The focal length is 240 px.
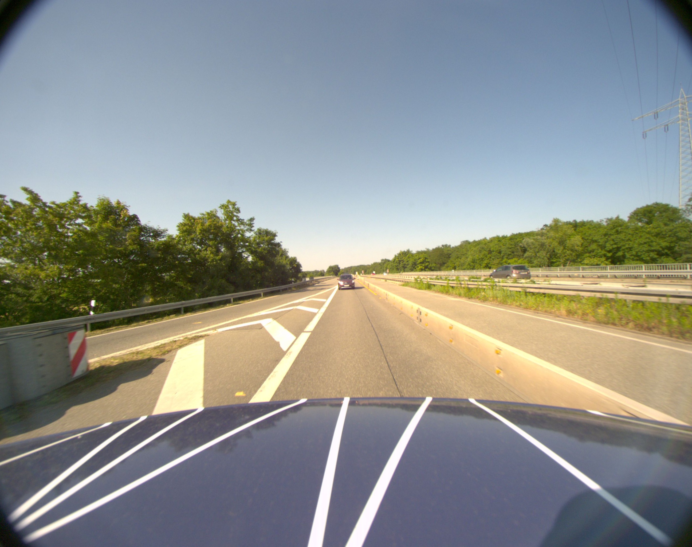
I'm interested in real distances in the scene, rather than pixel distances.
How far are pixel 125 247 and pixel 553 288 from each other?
22312 mm

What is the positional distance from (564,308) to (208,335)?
462 inches

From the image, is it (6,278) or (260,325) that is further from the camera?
(6,278)

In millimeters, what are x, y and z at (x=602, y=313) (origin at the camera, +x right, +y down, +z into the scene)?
(7565, 1113, 7204)

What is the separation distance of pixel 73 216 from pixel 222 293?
916cm

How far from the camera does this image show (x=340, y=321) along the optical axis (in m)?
8.61

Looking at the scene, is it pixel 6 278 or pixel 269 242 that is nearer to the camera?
pixel 6 278

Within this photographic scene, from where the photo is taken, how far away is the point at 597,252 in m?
48.5

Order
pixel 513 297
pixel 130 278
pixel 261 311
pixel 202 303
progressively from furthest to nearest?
pixel 130 278 → pixel 202 303 → pixel 261 311 → pixel 513 297

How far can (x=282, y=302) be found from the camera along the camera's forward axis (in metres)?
16.1

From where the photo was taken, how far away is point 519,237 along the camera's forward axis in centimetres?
6930

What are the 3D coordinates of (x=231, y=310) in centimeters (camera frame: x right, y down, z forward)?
(-686, 203, 1433)

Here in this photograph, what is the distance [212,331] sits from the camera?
827 cm

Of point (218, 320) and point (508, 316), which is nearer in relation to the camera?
point (508, 316)

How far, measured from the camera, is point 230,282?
2157 cm

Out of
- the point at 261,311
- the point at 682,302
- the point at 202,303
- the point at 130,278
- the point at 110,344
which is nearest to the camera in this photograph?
the point at 682,302

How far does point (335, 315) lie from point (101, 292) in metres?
14.8

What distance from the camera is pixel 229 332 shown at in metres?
7.63

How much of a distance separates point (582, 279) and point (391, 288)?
56.6 feet

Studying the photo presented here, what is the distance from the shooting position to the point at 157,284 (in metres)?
19.0

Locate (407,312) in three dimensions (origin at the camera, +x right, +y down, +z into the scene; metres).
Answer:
(2.02, 1.21, 8.17)

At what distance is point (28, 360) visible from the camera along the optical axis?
313 cm

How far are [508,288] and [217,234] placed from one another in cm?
2178
